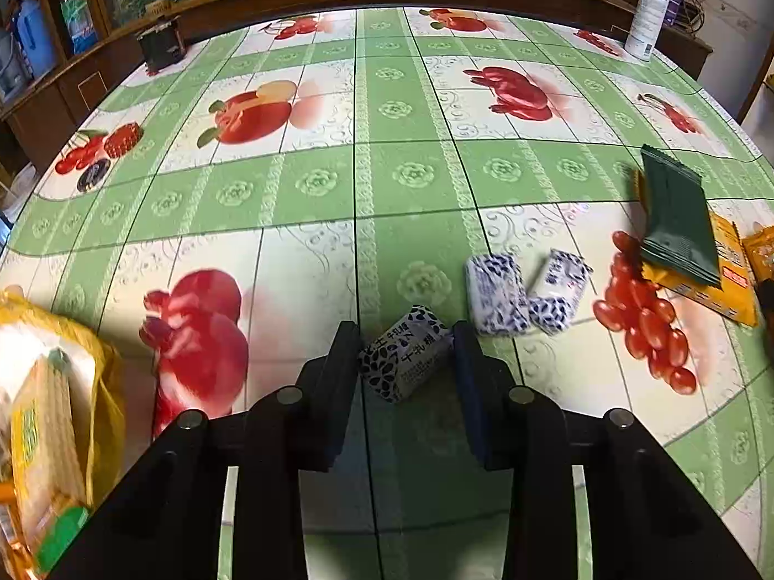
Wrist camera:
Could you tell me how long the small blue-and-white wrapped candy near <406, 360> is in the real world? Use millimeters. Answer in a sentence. Based on the photo, the length of the small blue-and-white wrapped candy near <406, 360> is estimated at 35 millimeters.
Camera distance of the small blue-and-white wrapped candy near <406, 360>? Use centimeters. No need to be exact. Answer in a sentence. The small blue-and-white wrapped candy near <406, 360> appears at a camera distance of 11 centimeters.
